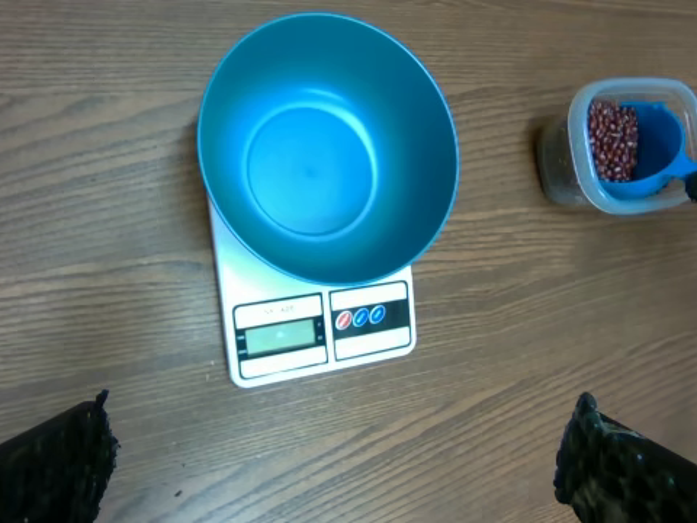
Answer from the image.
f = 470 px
[request] How far does pixel column 561, row 90 sit from pixel column 405, row 257? Use inches.
[reply] 12.4
[request] How far does pixel column 540, row 469 sit from pixel column 501, row 76? Use inches.
[reply] 15.0
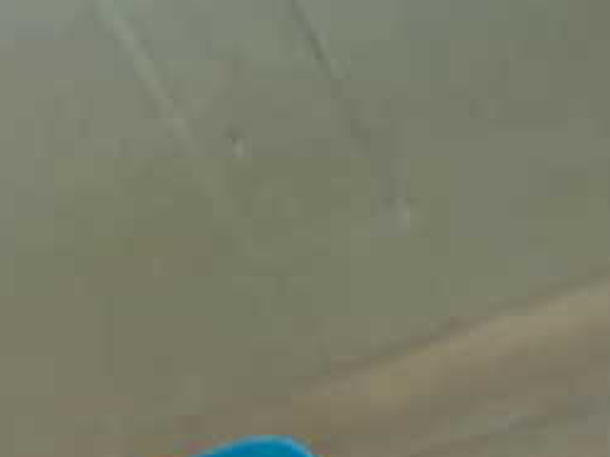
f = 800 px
[request] How far does pixel column 196, row 344 sit from pixel column 433, row 438? Use inches.
[reply] 10.9
[request] How far does pixel column 253, row 253 sit from pixel column 169, row 201? Use inches.
[reply] 3.3
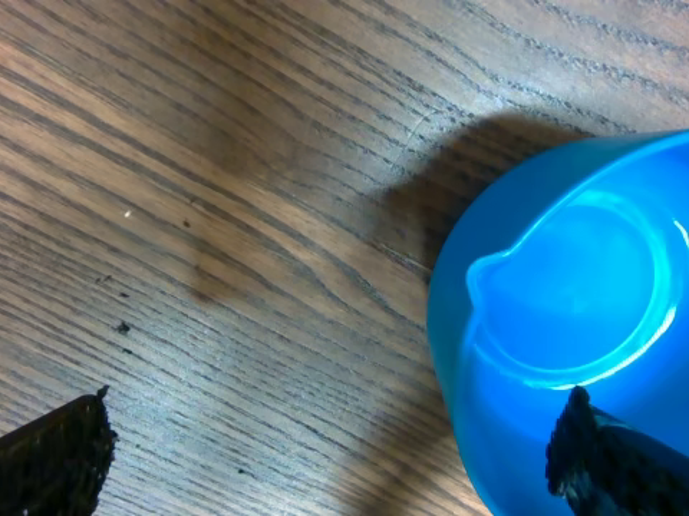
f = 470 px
[request] How far does pixel column 238, row 92 sit from pixel column 94, row 247? Use inches.
[reply] 2.1
[request] How far does pixel column 406, row 188 sit from pixel column 606, row 258? Use inches.
[reply] 2.2
